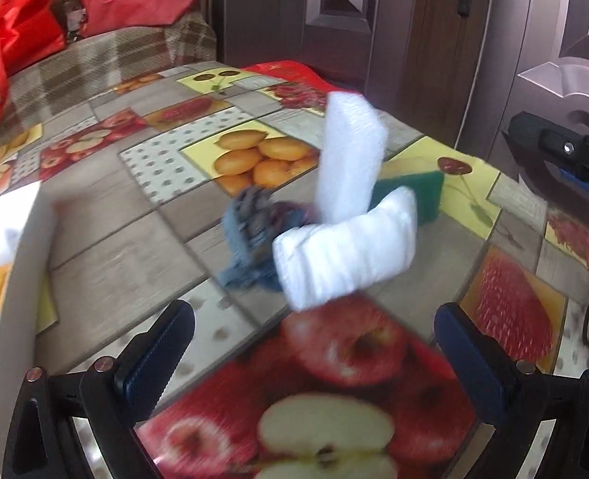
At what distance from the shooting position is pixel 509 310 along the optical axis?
0.478 feet

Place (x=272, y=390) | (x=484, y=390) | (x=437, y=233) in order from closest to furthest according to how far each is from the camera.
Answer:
(x=484, y=390)
(x=272, y=390)
(x=437, y=233)

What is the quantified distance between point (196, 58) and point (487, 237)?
714 millimetres

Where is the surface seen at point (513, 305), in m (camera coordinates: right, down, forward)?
(0.144, 0.046, 0.148)

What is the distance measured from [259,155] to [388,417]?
233mm

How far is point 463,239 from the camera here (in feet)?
0.618

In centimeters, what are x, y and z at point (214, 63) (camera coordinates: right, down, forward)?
(-17.5, -36.8, 51.6)

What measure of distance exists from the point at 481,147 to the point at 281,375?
0.552 metres

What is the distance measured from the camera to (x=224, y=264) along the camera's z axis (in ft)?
0.576

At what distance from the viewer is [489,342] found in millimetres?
73

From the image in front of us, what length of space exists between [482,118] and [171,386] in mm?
591

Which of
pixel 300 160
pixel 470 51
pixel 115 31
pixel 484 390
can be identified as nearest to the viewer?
pixel 484 390

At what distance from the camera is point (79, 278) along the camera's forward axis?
0.522ft

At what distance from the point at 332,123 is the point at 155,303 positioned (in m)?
0.141

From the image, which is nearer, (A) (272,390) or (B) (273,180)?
(A) (272,390)

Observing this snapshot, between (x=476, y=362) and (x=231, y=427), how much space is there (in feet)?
0.337

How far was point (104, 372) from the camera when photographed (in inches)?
2.53

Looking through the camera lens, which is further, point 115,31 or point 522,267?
point 115,31

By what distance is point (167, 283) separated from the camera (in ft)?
0.536

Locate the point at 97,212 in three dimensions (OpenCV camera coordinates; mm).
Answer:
(-167, -20, 204)

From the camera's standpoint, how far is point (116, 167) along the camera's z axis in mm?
249

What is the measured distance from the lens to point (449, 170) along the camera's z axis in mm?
251

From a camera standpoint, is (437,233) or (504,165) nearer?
(437,233)
